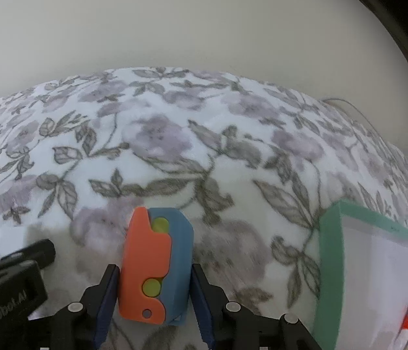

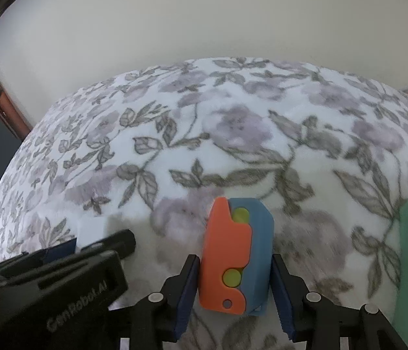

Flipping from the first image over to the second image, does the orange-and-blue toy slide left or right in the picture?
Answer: right
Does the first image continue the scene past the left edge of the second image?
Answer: no
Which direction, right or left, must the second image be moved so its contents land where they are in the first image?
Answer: left
